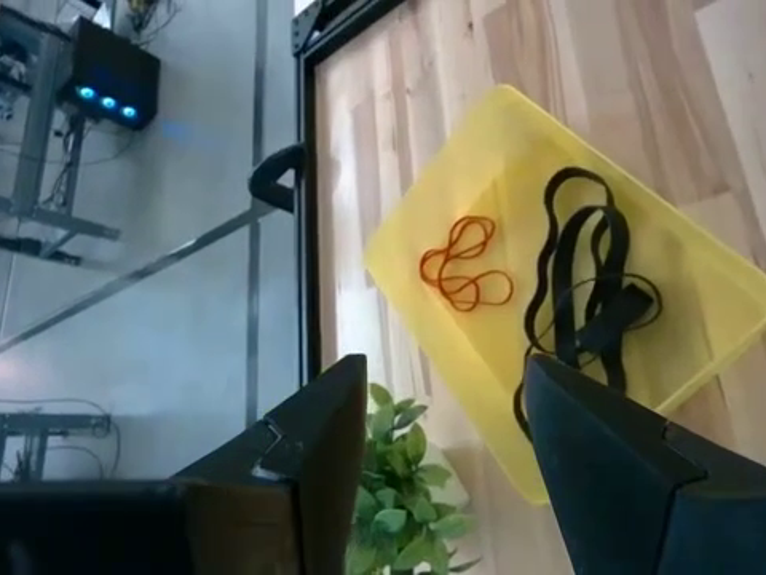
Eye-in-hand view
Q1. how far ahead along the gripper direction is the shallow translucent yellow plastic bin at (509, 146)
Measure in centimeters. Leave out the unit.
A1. 35.5

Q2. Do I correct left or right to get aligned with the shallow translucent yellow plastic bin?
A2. right

